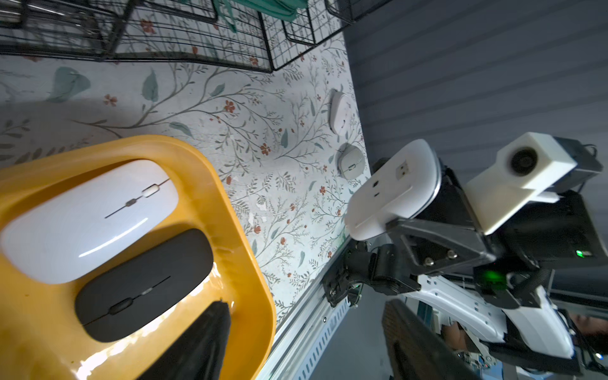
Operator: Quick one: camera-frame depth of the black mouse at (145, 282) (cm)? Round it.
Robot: 18 centimeters.
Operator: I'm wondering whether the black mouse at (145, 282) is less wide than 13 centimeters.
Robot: Yes.
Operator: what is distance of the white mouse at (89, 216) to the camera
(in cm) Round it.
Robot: 16 centimeters.
